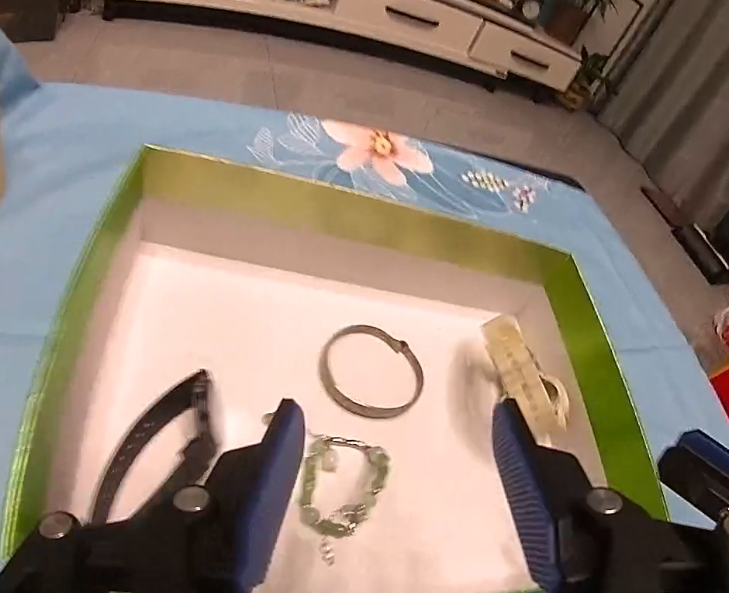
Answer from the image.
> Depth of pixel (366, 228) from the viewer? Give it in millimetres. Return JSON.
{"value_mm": 274}
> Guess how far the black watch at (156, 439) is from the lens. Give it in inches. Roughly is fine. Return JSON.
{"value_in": 8}
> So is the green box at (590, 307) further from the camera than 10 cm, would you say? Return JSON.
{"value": true}
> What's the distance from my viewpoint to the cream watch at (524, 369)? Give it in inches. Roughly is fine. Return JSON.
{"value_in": 10}
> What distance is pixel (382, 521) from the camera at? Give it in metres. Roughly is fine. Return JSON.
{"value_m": 0.22}
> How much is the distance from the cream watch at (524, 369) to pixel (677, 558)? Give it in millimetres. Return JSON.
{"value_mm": 212}
